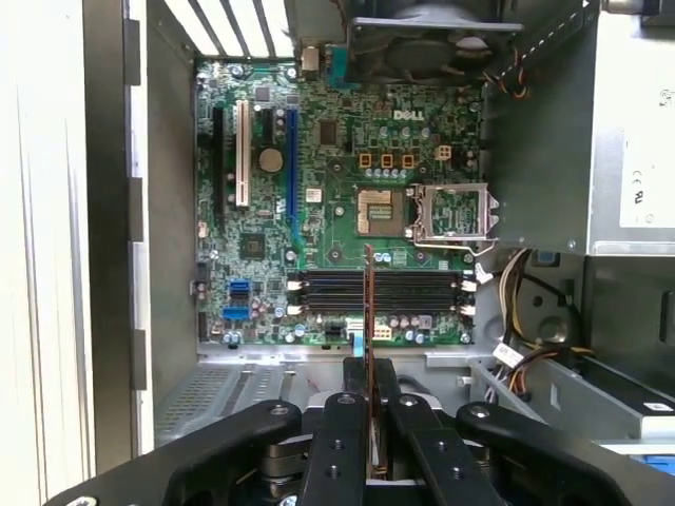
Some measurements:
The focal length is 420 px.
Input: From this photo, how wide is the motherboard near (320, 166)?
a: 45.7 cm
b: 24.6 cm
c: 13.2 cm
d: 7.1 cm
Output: b
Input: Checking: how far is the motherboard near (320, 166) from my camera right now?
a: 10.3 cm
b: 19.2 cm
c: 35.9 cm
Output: c
